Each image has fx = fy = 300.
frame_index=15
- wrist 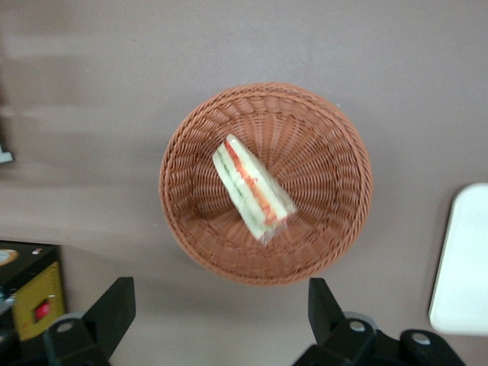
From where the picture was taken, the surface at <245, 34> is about 15.9 inches away.
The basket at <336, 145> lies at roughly 16.1 inches from the camera.
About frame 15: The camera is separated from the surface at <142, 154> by 18.0 inches.
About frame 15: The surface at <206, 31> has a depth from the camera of 16.0 inches.
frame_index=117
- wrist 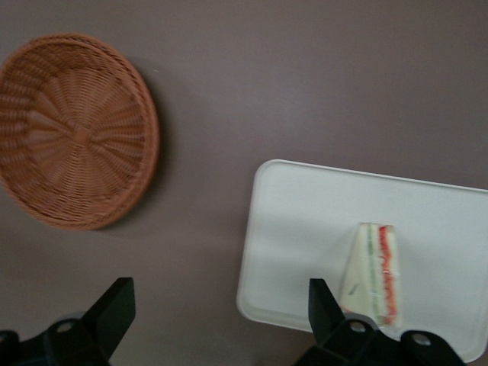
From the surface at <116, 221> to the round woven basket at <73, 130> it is 6.5 inches.
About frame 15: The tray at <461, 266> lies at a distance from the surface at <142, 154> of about 21.5 inches.
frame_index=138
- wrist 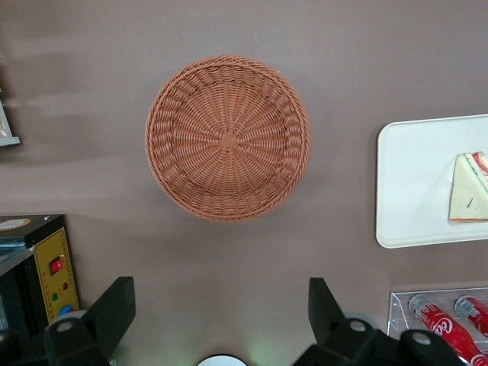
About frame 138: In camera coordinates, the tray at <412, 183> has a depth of 23.8 inches.
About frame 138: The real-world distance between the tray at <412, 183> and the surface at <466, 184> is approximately 3.7 inches.
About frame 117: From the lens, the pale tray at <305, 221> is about 18.2 inches away.
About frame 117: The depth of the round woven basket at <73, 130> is 19.1 inches.
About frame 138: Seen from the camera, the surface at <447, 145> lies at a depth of 23.2 inches.
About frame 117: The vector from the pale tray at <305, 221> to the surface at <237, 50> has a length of 11.1 inches.
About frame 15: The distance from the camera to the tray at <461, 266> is 18.9 inches.
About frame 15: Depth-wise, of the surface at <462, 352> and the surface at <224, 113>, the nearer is the surface at <224, 113>.
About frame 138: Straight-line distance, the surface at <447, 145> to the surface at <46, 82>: 30.8 inches.
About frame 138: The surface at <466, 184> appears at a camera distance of 22.6 inches.
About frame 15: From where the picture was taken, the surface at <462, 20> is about 15.2 inches away.
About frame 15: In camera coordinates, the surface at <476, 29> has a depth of 15.3 inches.
